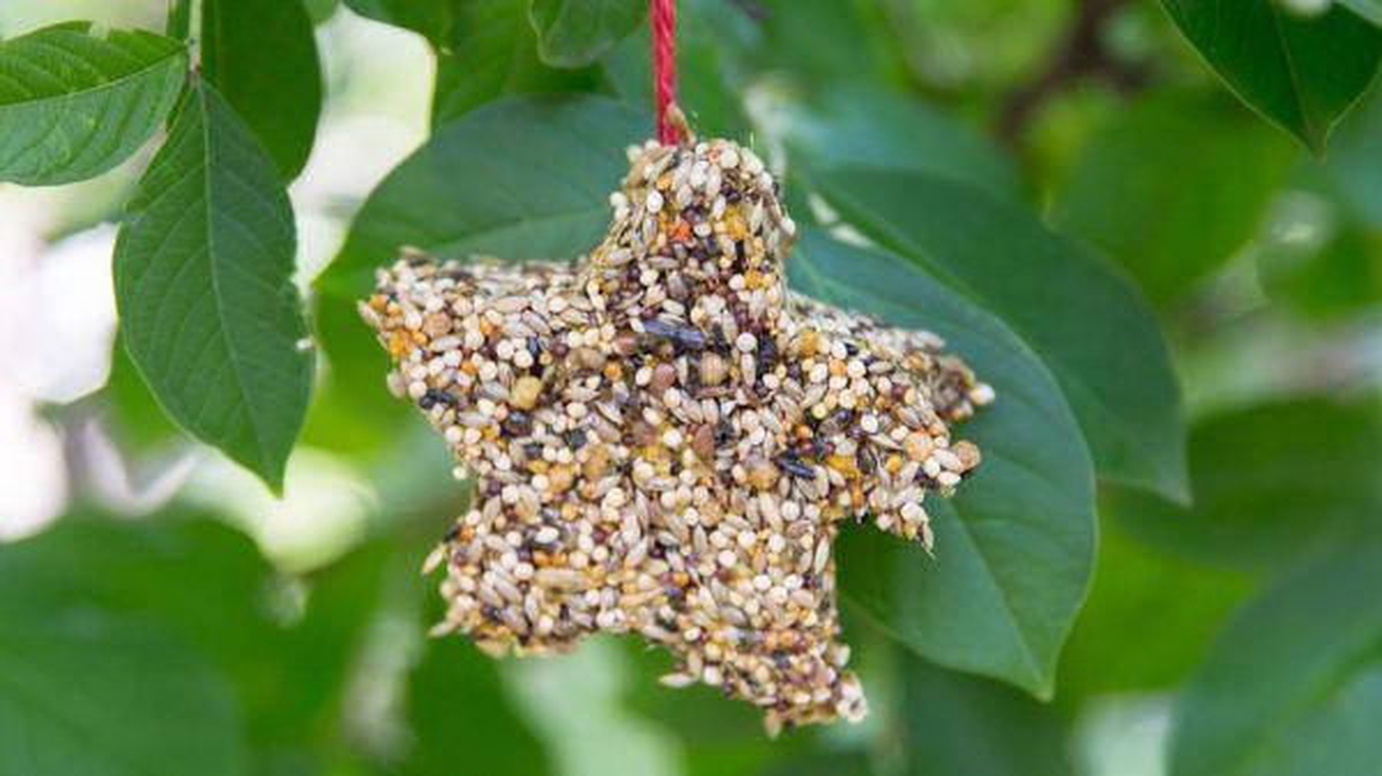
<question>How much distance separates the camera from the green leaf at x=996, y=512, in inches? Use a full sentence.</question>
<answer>The camera sees the green leaf at x=996, y=512 at a depth of 15.7 in.</answer>
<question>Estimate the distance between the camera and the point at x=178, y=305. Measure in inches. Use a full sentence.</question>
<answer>The depth of the point at x=178, y=305 is 15.1 in.</answer>
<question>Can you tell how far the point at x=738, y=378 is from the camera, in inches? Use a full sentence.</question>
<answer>Relative to the camera, the point at x=738, y=378 sits at a depth of 14.6 in.</answer>
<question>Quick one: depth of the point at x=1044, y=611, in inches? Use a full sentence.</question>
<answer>The range from the camera to the point at x=1044, y=611 is 15.6 in.</answer>
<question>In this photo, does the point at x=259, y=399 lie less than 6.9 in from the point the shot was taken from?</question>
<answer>No.</answer>
